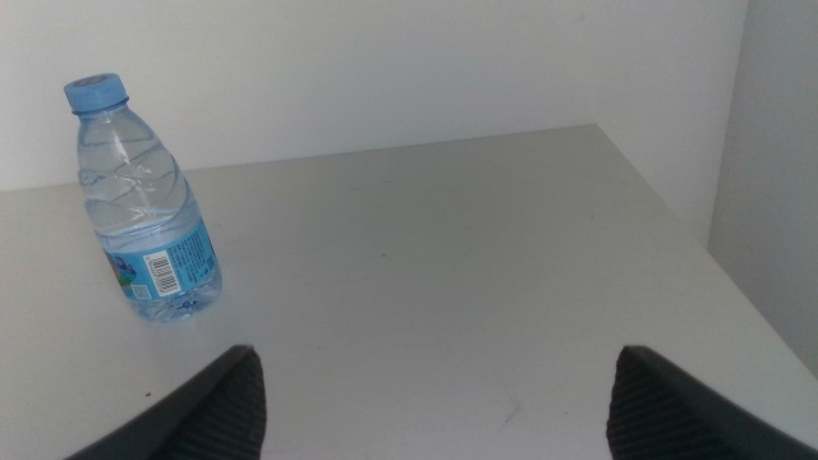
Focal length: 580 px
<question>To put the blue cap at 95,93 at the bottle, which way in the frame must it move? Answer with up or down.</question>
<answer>Down.</answer>
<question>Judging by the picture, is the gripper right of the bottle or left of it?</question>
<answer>Right.</answer>
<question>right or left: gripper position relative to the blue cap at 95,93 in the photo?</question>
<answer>Right.</answer>
